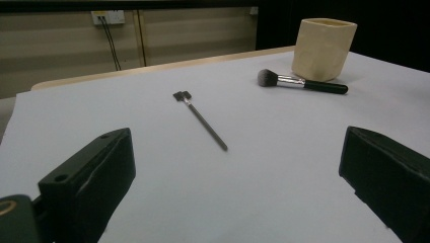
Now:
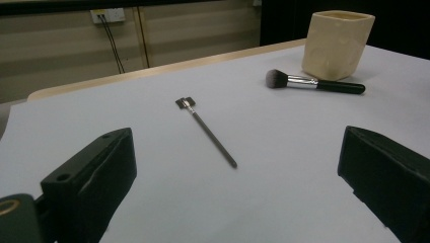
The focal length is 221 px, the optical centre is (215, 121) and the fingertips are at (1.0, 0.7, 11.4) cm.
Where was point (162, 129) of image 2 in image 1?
[160, 118]
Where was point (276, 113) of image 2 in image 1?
[266, 108]
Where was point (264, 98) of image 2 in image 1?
[256, 95]
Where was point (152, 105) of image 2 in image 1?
[150, 98]
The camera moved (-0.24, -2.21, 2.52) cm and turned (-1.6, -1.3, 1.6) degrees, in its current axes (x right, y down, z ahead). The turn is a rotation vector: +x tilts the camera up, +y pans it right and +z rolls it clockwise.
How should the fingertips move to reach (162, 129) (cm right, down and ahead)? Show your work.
In image 1: (160, 118)
Lens distortion: small
Corrected for the turn = (160, 118) rotated by (1.6, 1.3, -1.6) degrees = (165, 113)
Shift in y = 113 − 129 = -16 px
Pixels from centre = 113 − 121 = -8 px
Depth = (focal length × move down − pixels from centre × move ahead) / shift = (221 × (-2.21) − (-8) × 2.52) / (-16) = (-488.41 − (-20.16)) / (-16) = -468.25 / (-16) = 29.3 cm
Right of the camera = (x − centre x) × depth / focal length = (162 − 215) × 29.3 / 221 = -7.0 cm
Down from the camera = (y − centre y) × depth / focal length = (129 − 121) × 29.3 / 221 = 1.1 cm
From the fingertips = (right, down, depth) − fingertips = (-7.0, 1.1, 29.3) − (1.0, 0.7, 11.4) = (-8.0, 0.4, 17.9) cm
Between the fingers? no
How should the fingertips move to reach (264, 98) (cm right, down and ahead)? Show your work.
In image 1: (256, 95)
Lens distortion: small
Corrected for the turn = (256, 95) rotated by (1.6, 1.3, -1.6) degrees = (261, 87)
Shift in y = 87 − 98 = -11 px
Pixels from centre = 87 − 121 = -34 px
Depth = (focal length × move down − pixels from centre × move ahead) / shift = (221 × (-2.21) − (-34) × 2.52) / (-11) = (-488.41 − (-85.68)) / (-11) = -402.73 / (-11) = 36.6 cm
Right of the camera = (x − centre x) × depth / focal length = (264 − 215) × 36.6 / 221 = 8.1 cm
Down from the camera = (y − centre y) × depth / focal length = (98 − 121) × 36.6 / 221 = -3.8 cm
From the fingertips = (right, down, depth) − fingertips = (8.1, -3.8, 36.6) − (1.0, 0.7, 11.4) = (7.1, -4.5, 25.2) cm
Between the fingers? no
